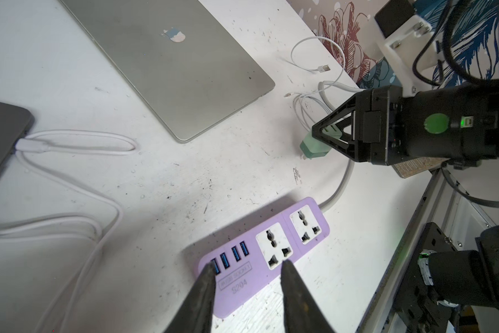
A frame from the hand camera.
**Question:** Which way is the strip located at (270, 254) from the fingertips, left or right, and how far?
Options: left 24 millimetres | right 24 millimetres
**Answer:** right 24 millimetres

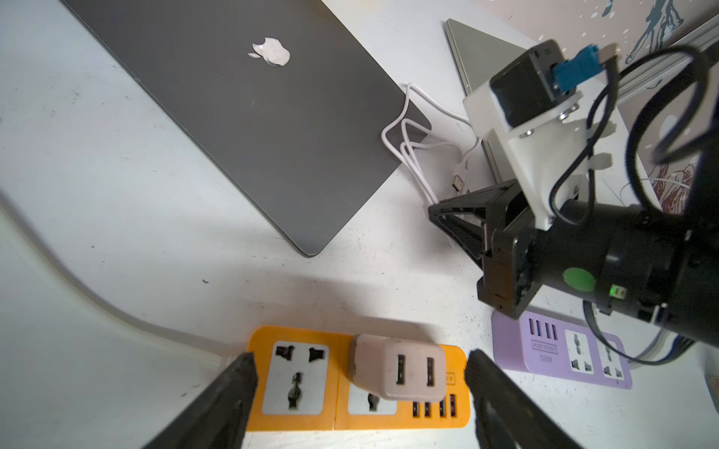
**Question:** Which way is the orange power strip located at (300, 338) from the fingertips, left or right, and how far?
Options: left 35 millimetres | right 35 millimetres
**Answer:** left 35 millimetres

